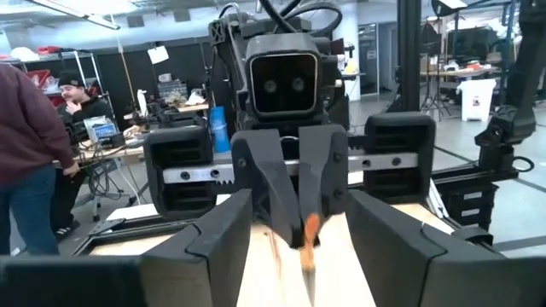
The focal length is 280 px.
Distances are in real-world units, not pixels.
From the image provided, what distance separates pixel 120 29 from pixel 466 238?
16.734 feet

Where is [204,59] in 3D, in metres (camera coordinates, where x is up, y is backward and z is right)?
(1.499, -4.266, -1.099)

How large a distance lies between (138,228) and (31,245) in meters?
1.411

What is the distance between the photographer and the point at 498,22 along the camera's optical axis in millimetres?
4146

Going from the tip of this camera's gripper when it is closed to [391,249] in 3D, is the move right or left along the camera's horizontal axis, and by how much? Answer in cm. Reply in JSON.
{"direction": "right", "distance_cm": 2.0}

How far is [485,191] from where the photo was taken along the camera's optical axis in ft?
2.165

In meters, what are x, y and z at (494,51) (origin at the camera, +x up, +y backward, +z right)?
(1.592, -4.163, 3.341)

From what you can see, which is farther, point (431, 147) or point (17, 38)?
point (17, 38)

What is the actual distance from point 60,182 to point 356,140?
9.208 ft

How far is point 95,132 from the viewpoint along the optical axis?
2031mm

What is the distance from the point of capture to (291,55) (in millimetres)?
173

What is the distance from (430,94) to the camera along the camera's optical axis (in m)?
4.572

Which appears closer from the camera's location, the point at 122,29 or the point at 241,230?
the point at 241,230

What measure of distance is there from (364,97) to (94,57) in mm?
4227

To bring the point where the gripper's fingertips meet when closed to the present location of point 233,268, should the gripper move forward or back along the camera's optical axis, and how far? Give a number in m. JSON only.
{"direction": "back", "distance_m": 0.030}

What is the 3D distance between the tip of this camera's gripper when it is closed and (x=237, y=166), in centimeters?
6.7

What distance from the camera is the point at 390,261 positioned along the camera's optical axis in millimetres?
73

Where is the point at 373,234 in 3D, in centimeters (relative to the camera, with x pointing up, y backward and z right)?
(-2.4, -8.2, 2.9)

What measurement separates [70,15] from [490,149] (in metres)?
5.308

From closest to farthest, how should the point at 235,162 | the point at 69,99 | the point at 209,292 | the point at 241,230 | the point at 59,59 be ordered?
1. the point at 209,292
2. the point at 241,230
3. the point at 235,162
4. the point at 69,99
5. the point at 59,59

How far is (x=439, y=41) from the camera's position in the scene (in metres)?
4.464

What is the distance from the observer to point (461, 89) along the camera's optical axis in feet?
12.975

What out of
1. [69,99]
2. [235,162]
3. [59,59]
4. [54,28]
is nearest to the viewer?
[235,162]

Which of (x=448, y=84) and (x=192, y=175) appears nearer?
(x=192, y=175)

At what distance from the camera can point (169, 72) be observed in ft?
13.755

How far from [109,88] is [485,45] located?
5734mm

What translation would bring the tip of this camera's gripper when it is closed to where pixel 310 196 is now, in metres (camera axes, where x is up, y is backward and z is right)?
(0.000, -0.020, 0.006)
